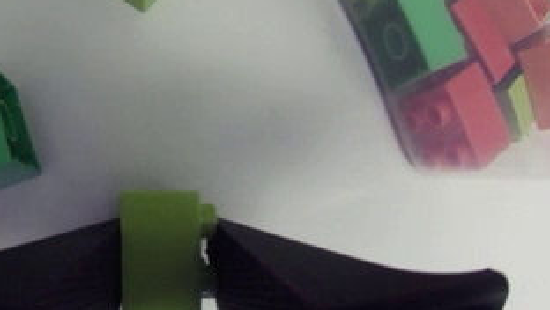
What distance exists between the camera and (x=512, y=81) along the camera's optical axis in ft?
0.301

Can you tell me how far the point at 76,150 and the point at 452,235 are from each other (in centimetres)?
14.7

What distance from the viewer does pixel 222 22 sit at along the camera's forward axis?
134 millimetres

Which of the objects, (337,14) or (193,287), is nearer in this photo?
(193,287)

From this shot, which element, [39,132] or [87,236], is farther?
[39,132]

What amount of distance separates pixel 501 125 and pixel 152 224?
0.098 metres

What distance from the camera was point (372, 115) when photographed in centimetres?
14.9

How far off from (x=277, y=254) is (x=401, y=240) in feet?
0.293

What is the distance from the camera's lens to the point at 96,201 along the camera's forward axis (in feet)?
0.372

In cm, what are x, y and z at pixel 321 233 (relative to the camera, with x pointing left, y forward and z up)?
(-1.7, 13.6, -2.7)

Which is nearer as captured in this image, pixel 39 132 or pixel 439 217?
pixel 39 132

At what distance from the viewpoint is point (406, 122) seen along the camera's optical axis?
0.143m

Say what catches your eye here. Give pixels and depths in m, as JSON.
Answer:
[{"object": "green brick", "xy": [163, 252], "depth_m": 0.093}]

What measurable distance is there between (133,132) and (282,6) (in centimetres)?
7.2

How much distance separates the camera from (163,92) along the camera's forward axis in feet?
0.408

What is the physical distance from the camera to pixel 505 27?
0.086 meters

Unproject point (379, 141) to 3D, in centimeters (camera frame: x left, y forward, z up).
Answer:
(-4.0, 14.8, 0.4)

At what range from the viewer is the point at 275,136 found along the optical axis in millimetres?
135
